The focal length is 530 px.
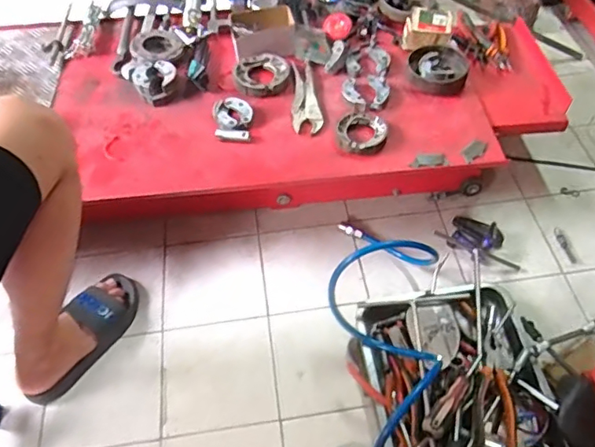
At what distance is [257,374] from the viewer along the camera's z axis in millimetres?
967

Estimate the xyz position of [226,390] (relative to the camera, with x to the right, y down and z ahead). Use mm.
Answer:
(-125, 296, 950)

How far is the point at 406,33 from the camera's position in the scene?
1.228 metres

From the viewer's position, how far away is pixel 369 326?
100.1 cm

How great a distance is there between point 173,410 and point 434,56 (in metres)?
0.917

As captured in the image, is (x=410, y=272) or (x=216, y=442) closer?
(x=216, y=442)

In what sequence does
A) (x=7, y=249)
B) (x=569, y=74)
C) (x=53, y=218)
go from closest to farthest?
1. (x=7, y=249)
2. (x=53, y=218)
3. (x=569, y=74)

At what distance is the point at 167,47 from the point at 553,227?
967mm

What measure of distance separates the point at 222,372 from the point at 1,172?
0.512 metres

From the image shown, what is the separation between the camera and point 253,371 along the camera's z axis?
971 millimetres

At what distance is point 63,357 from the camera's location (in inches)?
37.11

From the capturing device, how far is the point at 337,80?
117.8 cm

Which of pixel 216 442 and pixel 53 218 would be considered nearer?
pixel 53 218

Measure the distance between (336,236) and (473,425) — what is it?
471mm

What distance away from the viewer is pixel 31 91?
1.229m

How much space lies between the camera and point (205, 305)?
1.065 meters

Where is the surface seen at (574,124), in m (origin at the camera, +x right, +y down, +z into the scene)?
(0.719, -0.256, 1.360)

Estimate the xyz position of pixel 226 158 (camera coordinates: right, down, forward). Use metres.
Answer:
(-0.140, -0.129, 1.068)

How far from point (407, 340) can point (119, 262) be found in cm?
60.6

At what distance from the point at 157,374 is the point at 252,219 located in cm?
38.2

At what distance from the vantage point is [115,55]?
127.0cm

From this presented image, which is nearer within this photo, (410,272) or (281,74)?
(410,272)

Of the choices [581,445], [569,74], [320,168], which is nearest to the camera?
[581,445]
